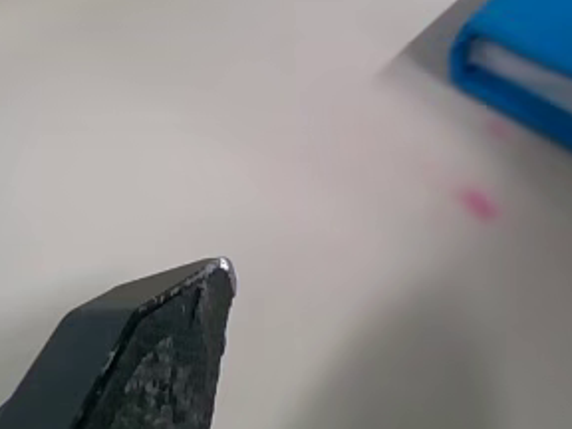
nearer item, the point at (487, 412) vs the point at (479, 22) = point at (487, 412)
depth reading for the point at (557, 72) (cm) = 18
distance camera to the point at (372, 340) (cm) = 14
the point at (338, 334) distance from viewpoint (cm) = 14
